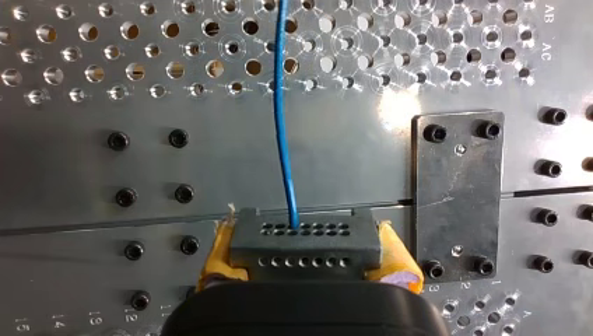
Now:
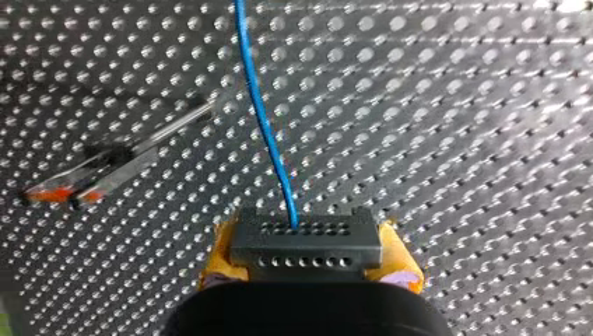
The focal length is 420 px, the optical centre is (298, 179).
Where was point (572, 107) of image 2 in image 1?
out of view
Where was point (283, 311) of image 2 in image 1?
on the gripper
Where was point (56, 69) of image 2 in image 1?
out of view
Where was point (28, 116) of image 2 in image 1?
out of view
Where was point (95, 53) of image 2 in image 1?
out of view
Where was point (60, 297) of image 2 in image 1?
out of view
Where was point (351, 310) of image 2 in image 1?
on the gripper
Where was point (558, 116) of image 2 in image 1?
out of view
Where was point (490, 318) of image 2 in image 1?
out of view
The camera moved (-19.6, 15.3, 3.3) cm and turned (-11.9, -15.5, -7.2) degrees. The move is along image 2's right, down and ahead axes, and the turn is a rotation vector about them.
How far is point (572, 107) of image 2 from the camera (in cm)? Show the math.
Match in image 1: out of view, so can't triangulate
Depth ~ 27.4 cm
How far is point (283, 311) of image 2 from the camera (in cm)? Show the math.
Match in image 1: it moves with the camera, so can't triangulate
Depth ~ 7.7 cm
